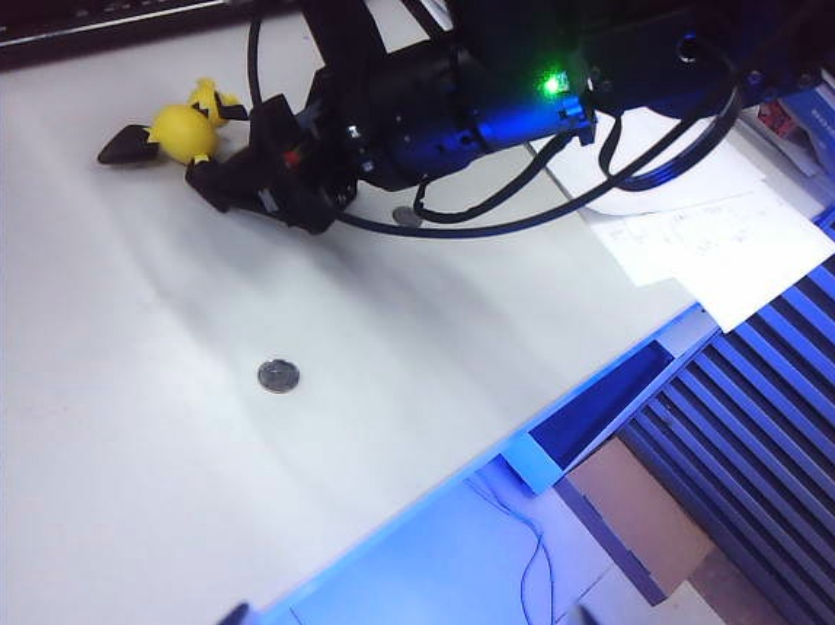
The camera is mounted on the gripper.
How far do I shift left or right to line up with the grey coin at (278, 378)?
0.084 m to the left to line up with the grey coin at (278, 378).
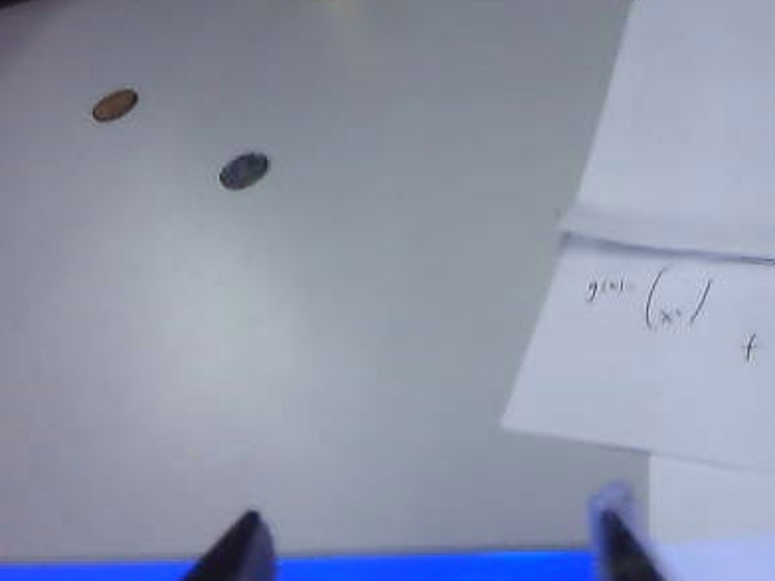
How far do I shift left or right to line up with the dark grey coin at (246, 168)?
0.098 m to the left to line up with the dark grey coin at (246, 168).
